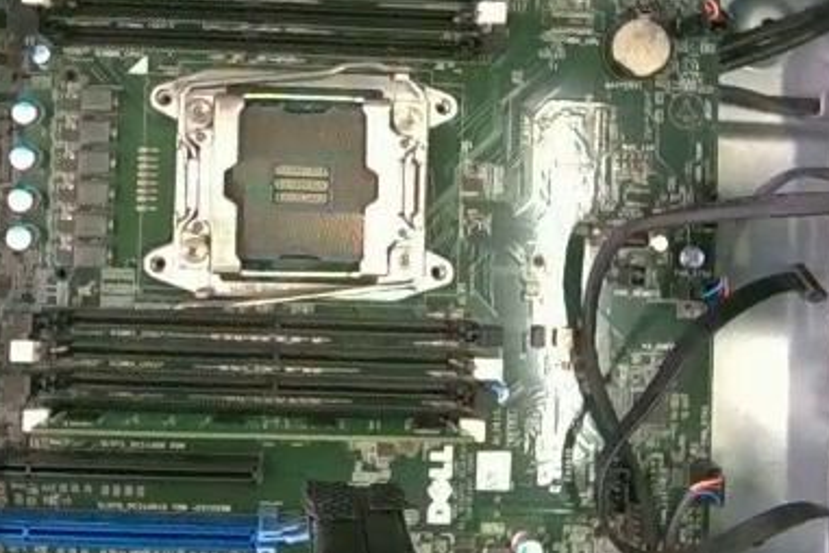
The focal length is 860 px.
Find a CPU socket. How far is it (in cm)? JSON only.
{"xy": [301, 194], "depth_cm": 29.3}
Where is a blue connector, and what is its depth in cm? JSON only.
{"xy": [9, 527], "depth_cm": 28.2}
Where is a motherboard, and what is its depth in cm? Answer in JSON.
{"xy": [223, 197], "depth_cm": 28.7}
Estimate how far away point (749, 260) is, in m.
0.31
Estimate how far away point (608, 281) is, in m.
0.30
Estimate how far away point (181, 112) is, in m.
0.29
